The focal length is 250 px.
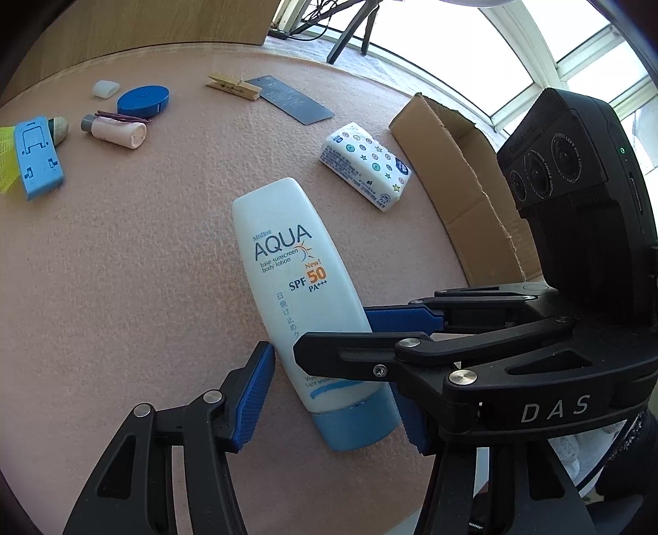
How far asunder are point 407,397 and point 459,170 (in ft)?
0.74

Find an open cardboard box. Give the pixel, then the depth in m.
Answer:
(464, 172), 0.206 m

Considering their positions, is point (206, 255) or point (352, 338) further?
point (206, 255)

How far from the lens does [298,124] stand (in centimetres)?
20.6

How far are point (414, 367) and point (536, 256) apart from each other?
0.35 m

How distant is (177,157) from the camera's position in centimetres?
14.3

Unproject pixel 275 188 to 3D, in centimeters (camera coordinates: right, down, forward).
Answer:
(-2.8, -4.6, 11.9)

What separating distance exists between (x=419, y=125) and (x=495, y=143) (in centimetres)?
68.7

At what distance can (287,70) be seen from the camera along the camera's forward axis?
0.24 metres

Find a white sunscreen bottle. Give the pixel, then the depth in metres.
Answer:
(288, 264), 0.112 metres

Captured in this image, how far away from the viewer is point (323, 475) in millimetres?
121

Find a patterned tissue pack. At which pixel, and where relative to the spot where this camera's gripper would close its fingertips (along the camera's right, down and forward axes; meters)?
[365, 164], offset (0.028, -0.125, 0.052)

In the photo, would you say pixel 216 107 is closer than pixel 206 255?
No

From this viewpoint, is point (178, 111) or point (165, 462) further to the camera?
point (178, 111)

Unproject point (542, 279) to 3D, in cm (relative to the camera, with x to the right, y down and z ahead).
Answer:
(30.3, -0.2, 26.8)

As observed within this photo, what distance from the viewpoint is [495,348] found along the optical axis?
2.53 inches

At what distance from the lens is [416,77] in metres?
0.49

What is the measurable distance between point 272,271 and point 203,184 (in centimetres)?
9.1

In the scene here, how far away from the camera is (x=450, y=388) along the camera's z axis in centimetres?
5.2

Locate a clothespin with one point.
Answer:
(232, 87)

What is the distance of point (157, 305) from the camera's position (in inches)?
4.47
